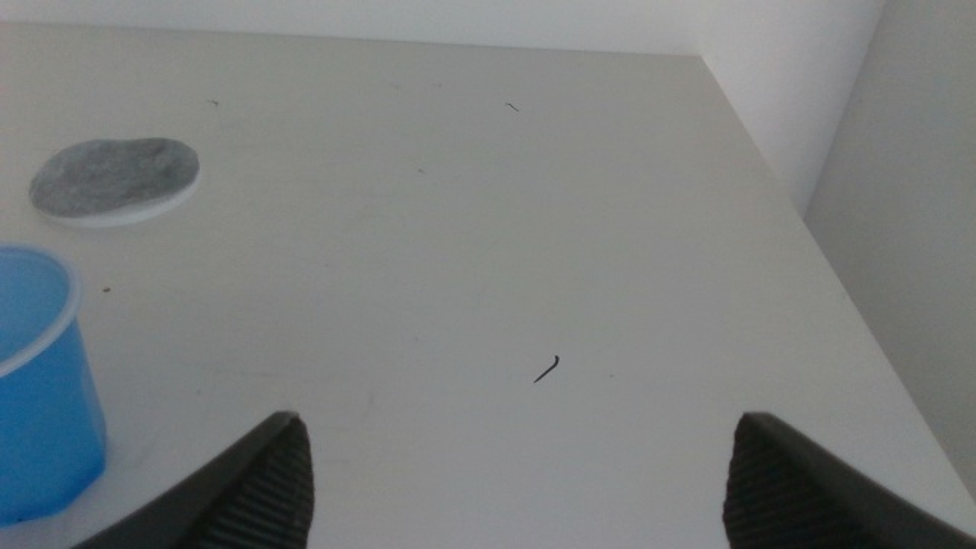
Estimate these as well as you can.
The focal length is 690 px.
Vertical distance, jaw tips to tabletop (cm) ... 11.3
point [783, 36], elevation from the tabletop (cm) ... 2.1
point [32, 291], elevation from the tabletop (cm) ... 6.1
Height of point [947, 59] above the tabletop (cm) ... 4.7
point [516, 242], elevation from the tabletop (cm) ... 0.0
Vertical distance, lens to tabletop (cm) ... 21.1
